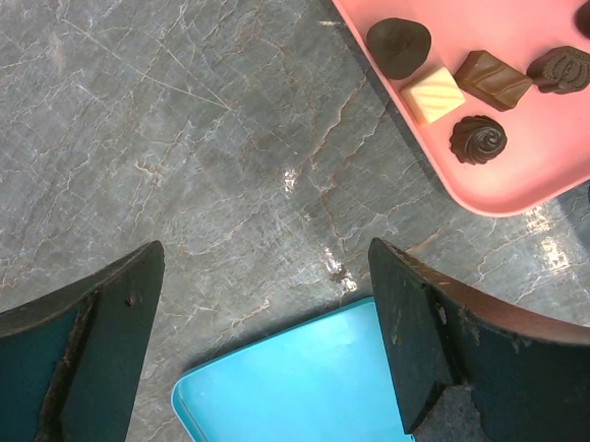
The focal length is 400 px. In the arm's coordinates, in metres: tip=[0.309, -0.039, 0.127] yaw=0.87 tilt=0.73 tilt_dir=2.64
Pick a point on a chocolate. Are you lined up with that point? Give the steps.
Chocolate: at (484, 76)
Going straight down, the gripper lands at: (300, 198)
Gap right in the image ≈ 0.103 m
Gap up in the image ≈ 0.072 m
Image right, in the arm's axes = (cos(yaw), sin(yaw)) = (cos(0.87), sin(0.87)) = (0.645, 0.764)
Image up, in the arm's axes = (-sin(yaw), cos(yaw)) = (-0.764, 0.645)
Move = gap right · image right + gap up · image up = 0.103 · (0.645, 0.764) + 0.072 · (-0.764, 0.645) = (0.011, 0.125) m
Target = tip + move = (0.309, -0.039) + (0.011, 0.125) = (0.320, 0.086) m
Distance to move = √(0.011² + 0.125²) = 0.125 m
Lined up (within 0.02 m)? 0.125 ≥ 0.02, so no
